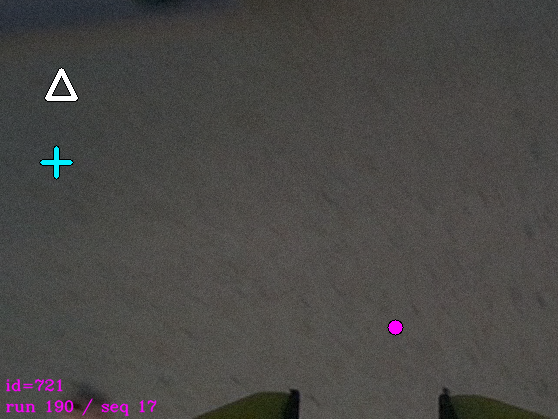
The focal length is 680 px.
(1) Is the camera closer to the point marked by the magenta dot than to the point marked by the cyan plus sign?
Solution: Yes.
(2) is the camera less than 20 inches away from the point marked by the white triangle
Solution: Yes.
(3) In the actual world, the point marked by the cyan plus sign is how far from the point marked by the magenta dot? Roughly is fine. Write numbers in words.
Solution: Nine inches.
